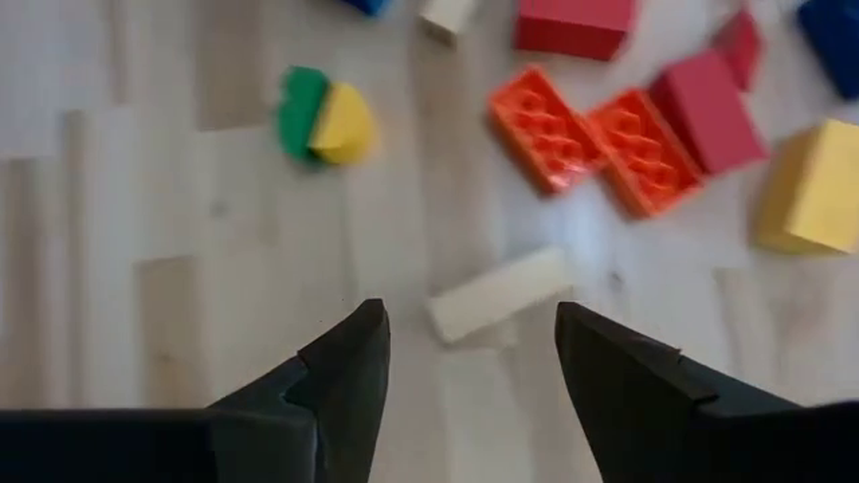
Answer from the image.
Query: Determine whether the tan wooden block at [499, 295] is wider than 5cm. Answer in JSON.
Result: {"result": false}
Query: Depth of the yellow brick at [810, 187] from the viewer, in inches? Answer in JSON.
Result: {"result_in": 8.2}
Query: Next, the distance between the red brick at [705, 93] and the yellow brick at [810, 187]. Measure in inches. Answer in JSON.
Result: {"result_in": 2.6}
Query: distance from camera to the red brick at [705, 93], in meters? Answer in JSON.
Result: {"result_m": 0.217}
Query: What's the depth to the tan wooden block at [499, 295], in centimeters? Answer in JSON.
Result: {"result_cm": 23.0}
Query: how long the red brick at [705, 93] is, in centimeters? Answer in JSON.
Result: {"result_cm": 6.1}
